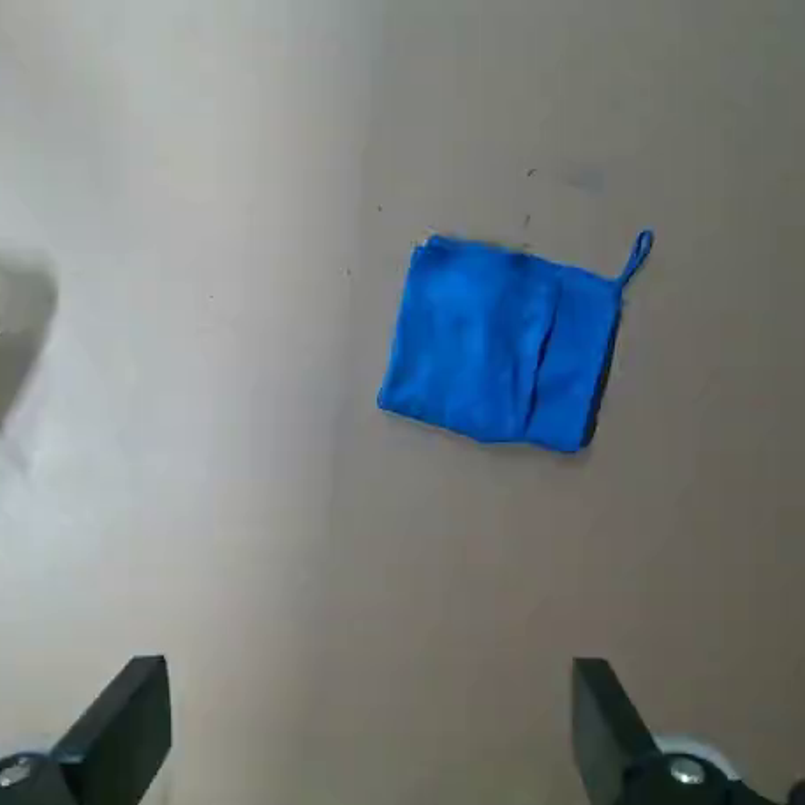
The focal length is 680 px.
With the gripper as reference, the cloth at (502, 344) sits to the right.
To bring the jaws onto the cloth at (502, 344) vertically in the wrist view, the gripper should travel 74 millimetres up.
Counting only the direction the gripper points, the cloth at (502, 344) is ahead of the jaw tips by 396 millimetres.
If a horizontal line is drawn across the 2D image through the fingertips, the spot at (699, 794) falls below it.
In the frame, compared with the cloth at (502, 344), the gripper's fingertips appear lower.
